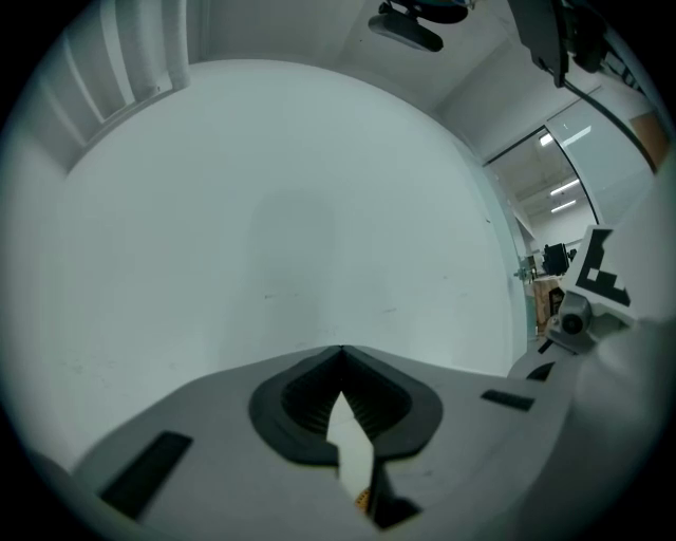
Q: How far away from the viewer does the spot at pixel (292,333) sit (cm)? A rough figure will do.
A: 29
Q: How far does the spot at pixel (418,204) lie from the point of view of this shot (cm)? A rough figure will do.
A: 51
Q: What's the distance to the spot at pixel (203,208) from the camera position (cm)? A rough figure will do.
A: 27
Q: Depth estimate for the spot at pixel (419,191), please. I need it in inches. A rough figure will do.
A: 21
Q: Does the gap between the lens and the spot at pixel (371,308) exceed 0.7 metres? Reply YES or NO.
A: NO
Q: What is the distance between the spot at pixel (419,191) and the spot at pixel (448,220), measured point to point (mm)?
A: 172
